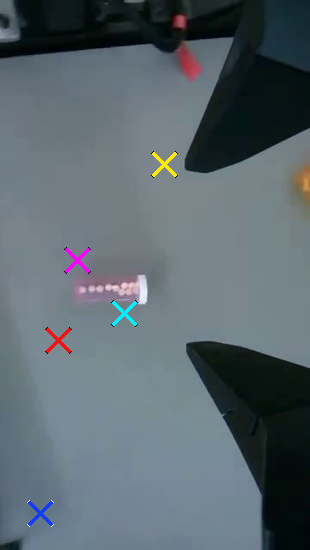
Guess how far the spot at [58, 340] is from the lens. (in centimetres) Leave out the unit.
25.4

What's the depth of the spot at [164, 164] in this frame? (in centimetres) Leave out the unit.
25.1

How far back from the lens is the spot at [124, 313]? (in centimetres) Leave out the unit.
26.4

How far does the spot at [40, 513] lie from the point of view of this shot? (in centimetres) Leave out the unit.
27.7

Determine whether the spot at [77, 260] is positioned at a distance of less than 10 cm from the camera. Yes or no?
no

